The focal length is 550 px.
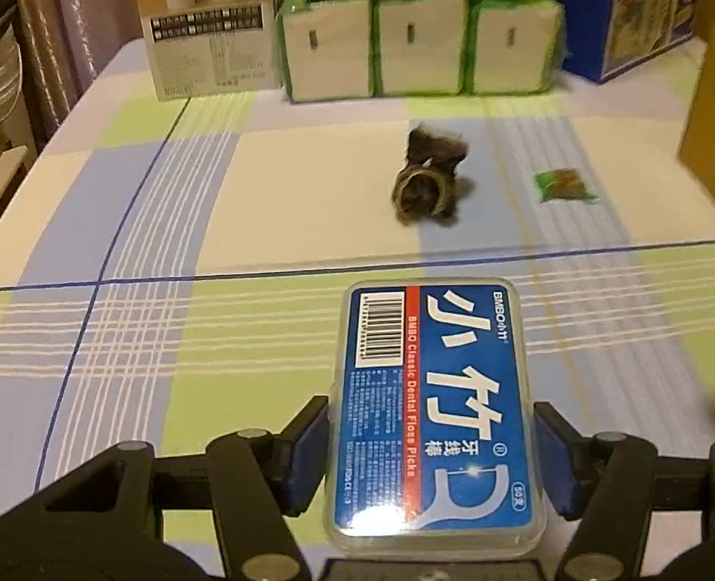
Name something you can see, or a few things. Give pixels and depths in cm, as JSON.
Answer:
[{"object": "stacked cartons", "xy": [414, 8], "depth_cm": 42.6}, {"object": "small green candy", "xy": [566, 185], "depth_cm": 38.3}, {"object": "worktop", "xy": [166, 326], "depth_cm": 32.2}, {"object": "floss pick box", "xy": [432, 411], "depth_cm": 13.7}, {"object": "dark rolled socks", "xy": [425, 178], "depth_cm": 34.7}]

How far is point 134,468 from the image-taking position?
0.087m

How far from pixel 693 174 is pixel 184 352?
40.6 centimetres

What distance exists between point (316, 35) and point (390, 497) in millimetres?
418

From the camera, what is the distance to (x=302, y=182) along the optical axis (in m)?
0.408

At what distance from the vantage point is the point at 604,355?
11.16 inches

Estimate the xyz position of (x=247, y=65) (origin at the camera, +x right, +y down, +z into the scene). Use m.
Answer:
(-0.111, -0.213, 0.494)

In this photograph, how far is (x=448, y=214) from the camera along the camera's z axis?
372 mm

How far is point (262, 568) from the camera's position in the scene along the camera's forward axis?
6.3cm

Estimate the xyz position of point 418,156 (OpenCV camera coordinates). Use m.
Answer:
(0.039, -0.088, 0.355)

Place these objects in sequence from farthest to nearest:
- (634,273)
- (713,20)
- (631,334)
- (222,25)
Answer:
(713,20)
(222,25)
(634,273)
(631,334)

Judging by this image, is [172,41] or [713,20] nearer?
[172,41]

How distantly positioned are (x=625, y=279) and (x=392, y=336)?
0.233 metres

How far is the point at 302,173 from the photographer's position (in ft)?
1.365

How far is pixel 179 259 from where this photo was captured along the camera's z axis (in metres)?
0.361

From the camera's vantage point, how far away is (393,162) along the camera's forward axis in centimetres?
41.9

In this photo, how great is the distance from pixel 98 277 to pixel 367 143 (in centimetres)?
23.4

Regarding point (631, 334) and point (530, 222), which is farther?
point (530, 222)
